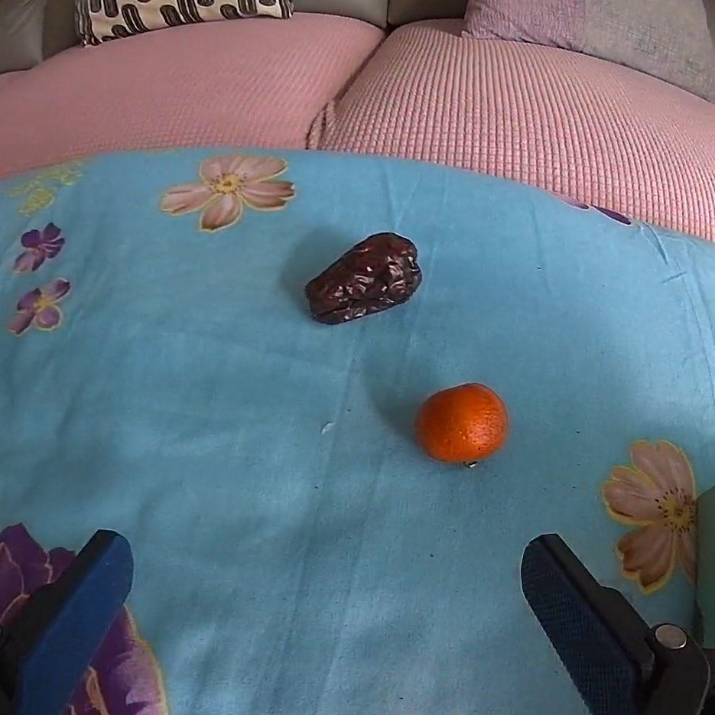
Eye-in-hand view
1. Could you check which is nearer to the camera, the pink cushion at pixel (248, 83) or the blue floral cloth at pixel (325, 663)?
Looks like the blue floral cloth.
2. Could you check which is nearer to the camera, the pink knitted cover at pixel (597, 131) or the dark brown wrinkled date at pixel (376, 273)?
Looks like the dark brown wrinkled date.
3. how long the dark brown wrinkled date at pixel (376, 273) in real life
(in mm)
Maybe 53 mm.
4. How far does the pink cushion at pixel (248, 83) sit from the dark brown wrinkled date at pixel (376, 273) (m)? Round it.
Somewhere around 0.35 m.
